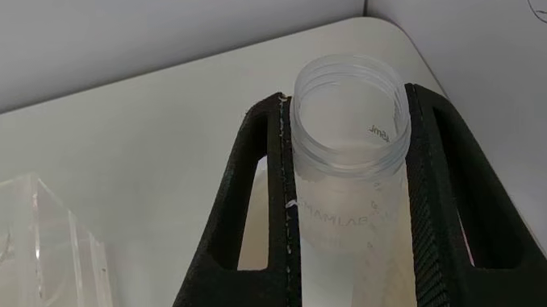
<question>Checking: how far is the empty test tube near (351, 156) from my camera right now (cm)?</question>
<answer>14.6 centimeters</answer>
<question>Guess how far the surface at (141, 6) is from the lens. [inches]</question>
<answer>11.6 inches</answer>
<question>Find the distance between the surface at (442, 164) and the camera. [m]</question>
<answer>0.130 meters</answer>
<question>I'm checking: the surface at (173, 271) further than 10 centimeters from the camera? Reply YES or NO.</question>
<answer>YES</answer>
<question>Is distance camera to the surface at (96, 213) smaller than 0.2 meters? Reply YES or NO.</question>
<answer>NO</answer>
